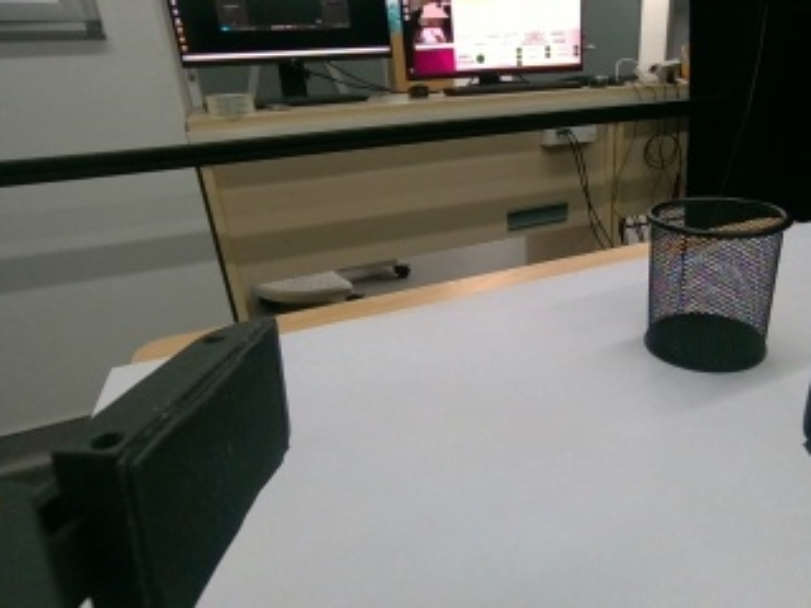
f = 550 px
After a quarter turn clockwise of the image, which of the monitor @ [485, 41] or the cup lies closer to the right edge? -> the monitor
In 'the cup is ___ the camera than the monitor', which phrase, farther from or closer to, would make the sentence right? -> closer to
Does the left side of the frame lie nearer to the cup than the right side does? -> no
If I push the cup from its left side, will it move away from the centre or toward the centre of the photo? -> away from the centre
If a scanner read this picture from top to bottom, which of the cup or the monitor would get scanned first? -> the monitor
